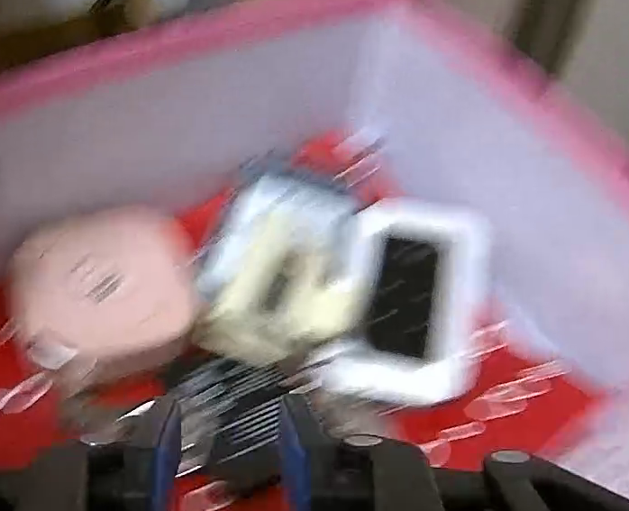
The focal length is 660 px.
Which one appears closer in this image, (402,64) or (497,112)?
(497,112)

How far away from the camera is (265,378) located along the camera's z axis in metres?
0.27

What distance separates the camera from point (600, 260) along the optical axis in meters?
0.27

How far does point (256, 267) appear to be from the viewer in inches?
10.40

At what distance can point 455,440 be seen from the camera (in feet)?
0.84

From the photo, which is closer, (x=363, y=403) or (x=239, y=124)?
(x=363, y=403)

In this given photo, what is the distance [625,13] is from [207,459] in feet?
2.94

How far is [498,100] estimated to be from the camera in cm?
28.2

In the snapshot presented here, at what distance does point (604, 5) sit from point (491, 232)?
748mm

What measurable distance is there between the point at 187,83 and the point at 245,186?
0.229 ft

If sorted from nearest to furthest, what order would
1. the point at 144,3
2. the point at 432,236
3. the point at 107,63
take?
the point at 107,63, the point at 432,236, the point at 144,3

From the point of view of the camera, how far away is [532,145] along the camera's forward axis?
27.6 cm

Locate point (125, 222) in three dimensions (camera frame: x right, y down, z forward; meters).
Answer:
(-0.083, -0.015, 0.287)

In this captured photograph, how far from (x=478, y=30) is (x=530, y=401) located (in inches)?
42.00

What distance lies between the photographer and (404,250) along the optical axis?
30.7 centimetres

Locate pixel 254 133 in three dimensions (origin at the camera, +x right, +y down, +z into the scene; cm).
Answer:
(-2.9, -6.0, 32.7)

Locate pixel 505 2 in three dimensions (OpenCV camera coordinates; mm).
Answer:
(356, -454, 1126)

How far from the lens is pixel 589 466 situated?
11.14 inches

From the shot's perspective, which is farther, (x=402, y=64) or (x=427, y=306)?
(x=402, y=64)

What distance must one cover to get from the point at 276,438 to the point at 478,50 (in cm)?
18.5

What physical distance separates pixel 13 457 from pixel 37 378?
0.04 m

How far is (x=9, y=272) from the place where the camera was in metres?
0.28

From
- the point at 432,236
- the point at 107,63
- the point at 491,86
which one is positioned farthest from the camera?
the point at 432,236
